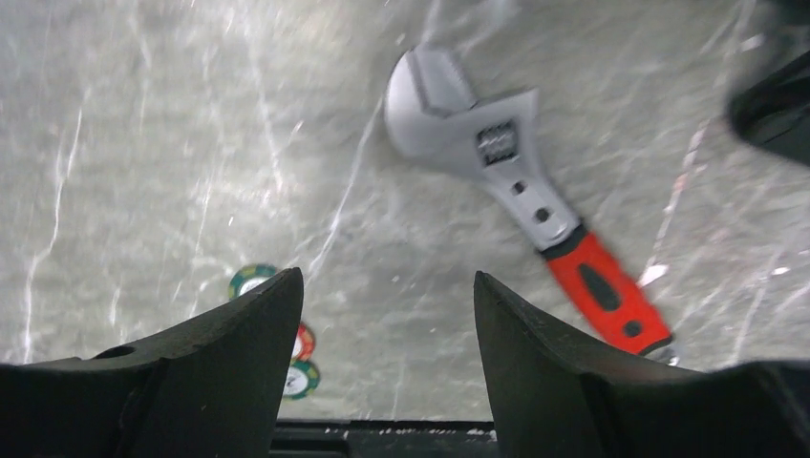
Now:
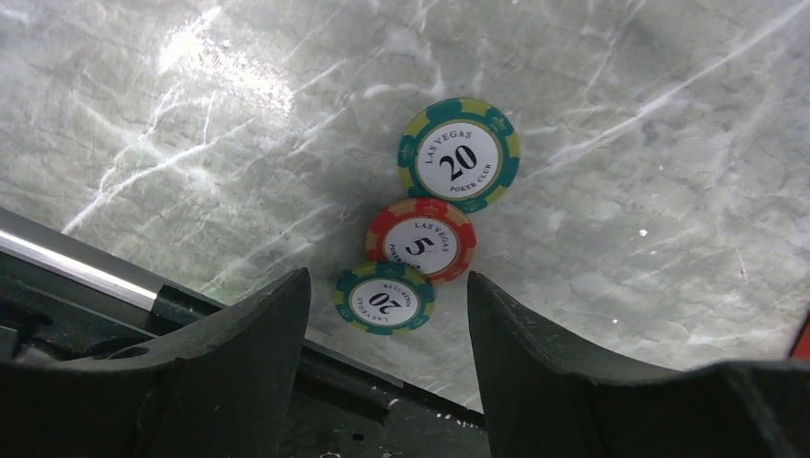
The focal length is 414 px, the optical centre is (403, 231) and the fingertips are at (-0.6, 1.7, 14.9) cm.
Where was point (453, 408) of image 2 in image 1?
[387, 424]
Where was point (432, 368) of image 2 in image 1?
[351, 404]
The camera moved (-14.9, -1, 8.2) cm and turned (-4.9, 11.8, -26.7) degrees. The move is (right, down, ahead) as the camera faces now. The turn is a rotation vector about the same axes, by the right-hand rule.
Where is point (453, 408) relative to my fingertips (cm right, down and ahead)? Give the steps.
Match in image 1: (387, 424)
Lens distortion: small
Corrected for the turn = (387, 424) rotated by (4.9, -11.8, 26.7) degrees = (225, 344)
Shift in x = 225 − 453 = -228 px
Pixels from centre = 225 − 403 = -178 px
Depth = (focal length × move right − pixels from centre × move ahead) ÷ shift = (414 × (-14.9) − (-178) × 8.2) ÷ (-228) = (-6168.6 − (-1459.6)) ÷ (-228) = -4709 ÷ (-228) = 20.7 cm
Right of the camera = (x − centre x) × depth ÷ focal length = (453 − 403) × 20.7 ÷ 414 = 2.5 cm
Down from the camera = (y − centre y) × depth ÷ focal length = (408 − 231) × 20.7 ÷ 414 = 8.8 cm
Offset = (right, down, depth) − fingertips = (2.5, 8.8, 20.7) − (-0.6, 1.7, 14.9) = (3.1, 7.1, 5.8) cm
Between the fingers? no
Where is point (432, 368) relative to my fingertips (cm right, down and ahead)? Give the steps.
Match in image 1: (351, 404)
Lens distortion: small
Corrected for the turn = (351, 404) rotated by (4.9, -11.8, 26.7) degrees = (198, 312)
Shift in x = 198 − 432 = -234 px
Pixels from centre = 198 − 403 = -205 px
Depth = (focal length × move right − pixels from centre × move ahead) ÷ shift = (414 × (-14.9) − (-205) × 8.2) ÷ (-234) = (-6168.6 − (-1681)) ÷ (-234) = -4487.6 ÷ (-234) = 19.2 cm
Right of the camera = (x − centre x) × depth ÷ focal length = (432 − 403) × 19.2 ÷ 414 = 1.3 cm
Down from the camera = (y − centre y) × depth ÷ focal length = (368 − 231) × 19.2 ÷ 414 = 6.4 cm
Offset = (right, down, depth) − fingertips = (1.3, 6.4, 19.2) − (-0.6, 1.7, 14.9) = (1.9, 4.7, 4.3) cm
Between the fingers? no
